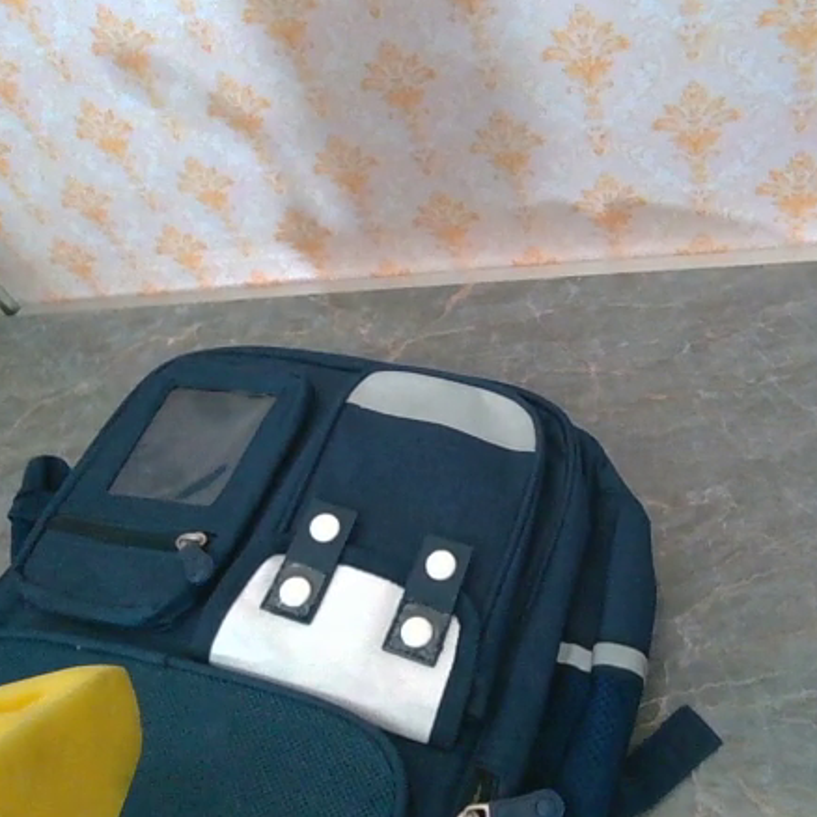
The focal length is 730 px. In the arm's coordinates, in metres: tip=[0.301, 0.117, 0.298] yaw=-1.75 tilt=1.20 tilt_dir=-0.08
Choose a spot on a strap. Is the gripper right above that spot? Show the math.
Strap: pixel (663, 761)
Where the gripper would land: below the image
Error right in the image ~ 0.004 m
Error up in the image ~ 0.078 m
Image right, in the arm's axes = (cos(yaw), sin(yaw)) = (cos(-1.75), sin(-1.75)) = (-0.178, -0.984)
Image up, in the arm's axes = (-sin(yaw), cos(yaw)) = (0.984, -0.178)
Move = error right * image right + error up * image up = 0.004 * (-0.178, -0.984) + 0.078 * (0.984, -0.178) = (0.076, -0.018) m
Goal = tip + move = (0.301, 0.117) + (0.076, -0.018) = (0.377, 0.099) m
Length of the move = sqrt(0.076**2 + (-0.018)**2) = 0.078 m
Lined up (within 0.02 m)? 0.078 >= 0.02, so no
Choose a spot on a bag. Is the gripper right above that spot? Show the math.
Bag: pixel (368, 581)
Where the gripper would land: below the image
Error right in the image ~ -0.115 m
Error up in the image ~ 0.143 m
Image right, in the arm's axes = (cos(yaw), sin(yaw)) = (cos(-1.75), sin(-1.75)) = (-0.178, -0.984)
Image up, in the arm's axes = (-sin(yaw), cos(yaw)) = (0.984, -0.178)
Move = error right * image right + error up * image up = -0.115 * (-0.178, -0.984) + 0.143 * (0.984, -0.178) = (0.161, 0.088) m
Goal = tip + move = (0.301, 0.117) + (0.161, 0.088) = (0.462, 0.205) m
Length of the move = sqrt(0.161**2 + 0.088**2) = 0.183 m
Lined up (within 0.02 m)? 0.183 >= 0.02, so no
